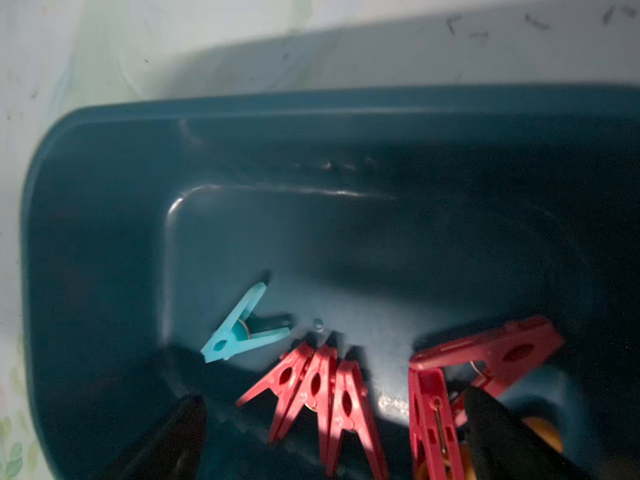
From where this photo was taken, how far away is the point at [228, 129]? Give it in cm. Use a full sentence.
The distance from the camera to the point at [228, 129] is 9.6cm.
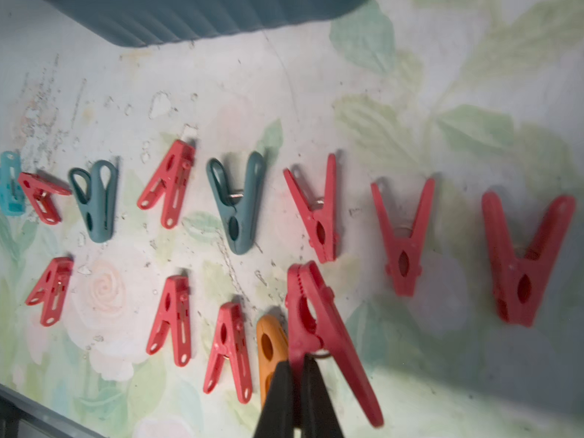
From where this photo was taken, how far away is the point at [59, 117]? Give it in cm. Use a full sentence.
The distance from the camera to the point at [59, 117] is 22.7cm.
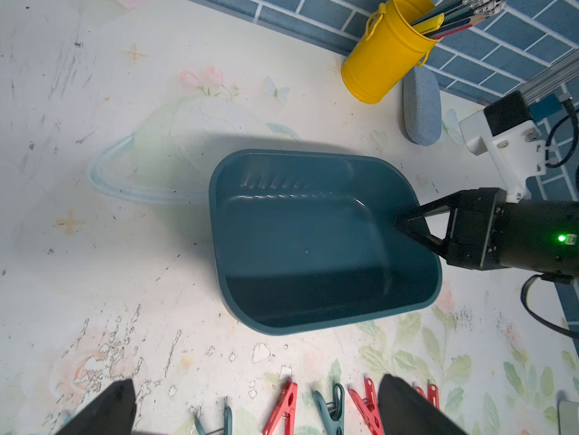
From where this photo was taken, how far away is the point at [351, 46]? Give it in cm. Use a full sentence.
The distance from the camera to the point at [351, 46] is 53.6cm.
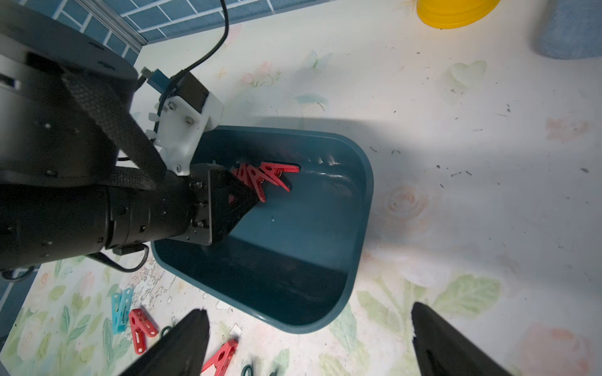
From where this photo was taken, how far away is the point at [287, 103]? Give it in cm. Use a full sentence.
The distance from the camera to the point at [287, 103] is 32.6cm.
